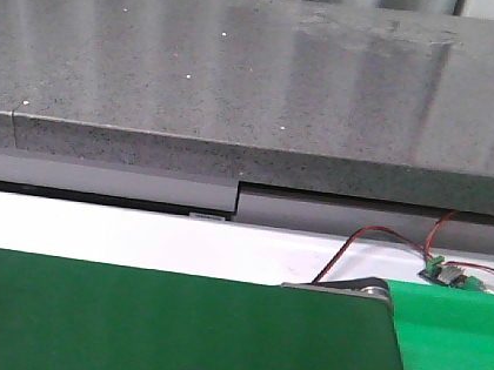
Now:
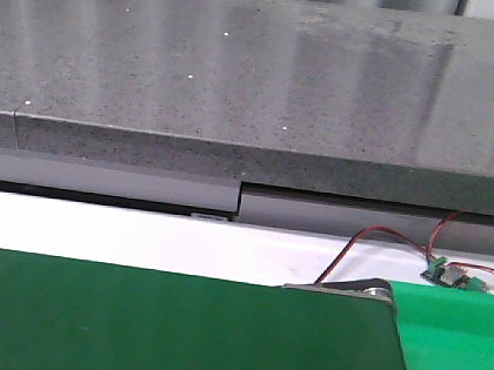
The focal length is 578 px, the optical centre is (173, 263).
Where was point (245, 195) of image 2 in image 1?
[243, 195]
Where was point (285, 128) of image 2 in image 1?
[283, 128]
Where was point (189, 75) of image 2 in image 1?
[188, 75]
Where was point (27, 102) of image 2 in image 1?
[25, 102]
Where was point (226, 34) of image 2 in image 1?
[224, 34]
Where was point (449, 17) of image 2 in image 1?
[447, 16]
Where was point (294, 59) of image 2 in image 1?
[292, 59]
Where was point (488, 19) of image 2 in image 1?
[486, 19]
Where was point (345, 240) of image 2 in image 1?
[343, 239]
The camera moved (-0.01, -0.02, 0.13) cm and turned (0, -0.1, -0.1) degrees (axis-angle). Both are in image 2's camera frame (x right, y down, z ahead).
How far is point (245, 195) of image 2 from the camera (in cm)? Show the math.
Same point in image 1: (243, 195)
Lens distortion: small
Without the rotation = (243, 195) rotated by (0, 0.1, 0.1) degrees = (244, 195)
Parallax in x = 244 - 245 = -1 px, too small to triangulate
Depth by eye ≈ 59.7 cm
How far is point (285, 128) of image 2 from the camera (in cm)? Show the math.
Same point in image 1: (283, 128)
Lens distortion: small
Without the rotation = (283, 128) rotated by (0, 0.1, 0.1) degrees = (284, 128)
Parallax in x = 284 - 285 = -1 px, too small to triangulate
Depth by eye ≈ 57.8 cm
